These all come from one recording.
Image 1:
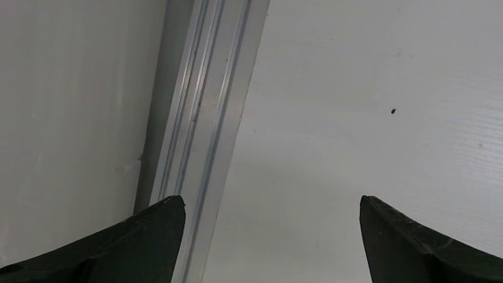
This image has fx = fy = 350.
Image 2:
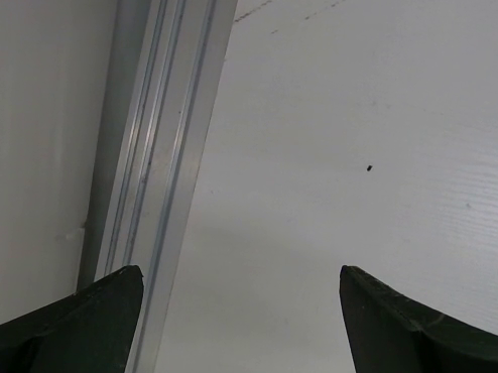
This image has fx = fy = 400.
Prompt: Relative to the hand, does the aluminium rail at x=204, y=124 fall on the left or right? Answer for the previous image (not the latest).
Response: left

